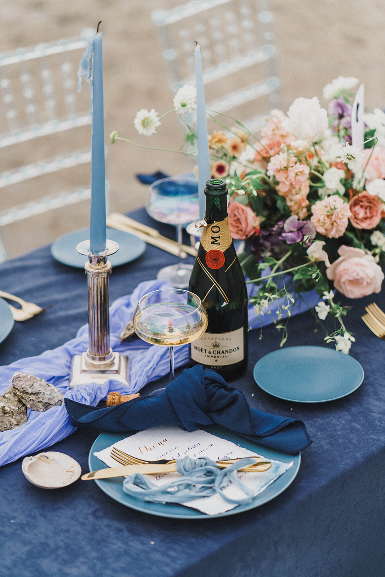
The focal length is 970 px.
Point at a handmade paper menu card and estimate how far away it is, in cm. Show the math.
Pixel: (194, 449)
Endpoints: (95, 453), (274, 480)
Apparent size = √((274 − 95)² + (480 − 453)²) = 181 px
True size ≈ 23.0 cm
Distance from the camera = focal length × true size ÷ apparent size = 970 × 23.0 ÷ 181 = 123.3 cm
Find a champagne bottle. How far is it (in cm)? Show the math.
Pixel: (220, 291)
Endpoints: (214, 178), (225, 379)
Apparent size = √((225 − 214)² + (379 − 178)²) = 201 px
True size ≈ 28.6 cm
Distance from the camera = focal length × true size ÷ apparent size = 970 × 28.6 ÷ 201 = 138.0 cm
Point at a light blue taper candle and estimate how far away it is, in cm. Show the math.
Pixel: (98, 155)
Endpoints: (98, 34), (98, 251)
Apparent size = 251 − 34 = 217 px
True size ≈ 28.4 cm
Distance from the camera = focal length × true size ÷ apparent size = 970 × 28.4 ÷ 217 = 126.9 cm
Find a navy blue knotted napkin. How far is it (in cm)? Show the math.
Pixel: (196, 413)
Endpoints: (64, 401), (303, 423)
Apparent size = √((303 − 64)² + (423 − 401)²) = 240 px
True size ≈ 31.3 cm
Distance from the camera = focal length × true size ÷ apparent size = 970 × 31.3 ÷ 240 = 126.5 cm
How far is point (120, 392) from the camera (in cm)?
137.8
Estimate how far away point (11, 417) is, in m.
1.311
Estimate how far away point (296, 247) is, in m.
1.493
